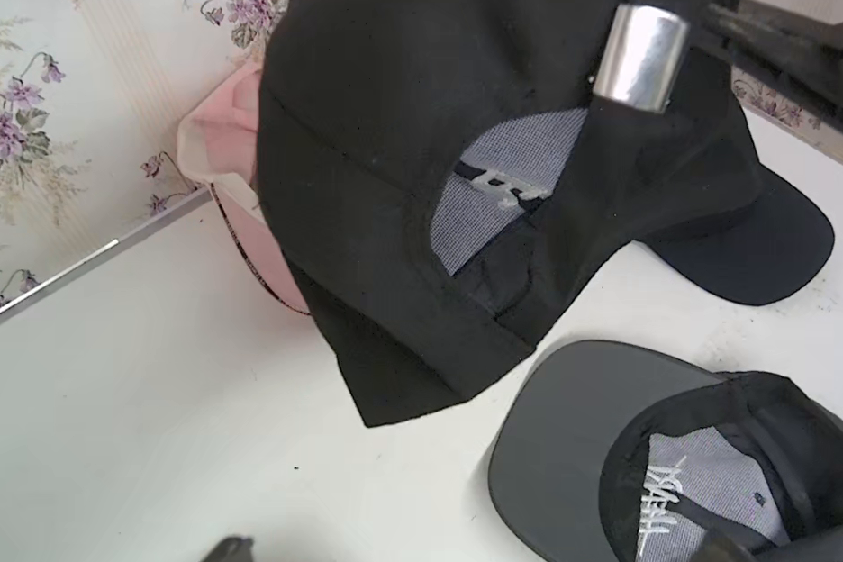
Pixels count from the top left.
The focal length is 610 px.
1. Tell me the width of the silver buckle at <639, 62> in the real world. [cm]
1.8cm
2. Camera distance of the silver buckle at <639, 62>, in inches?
5.6in
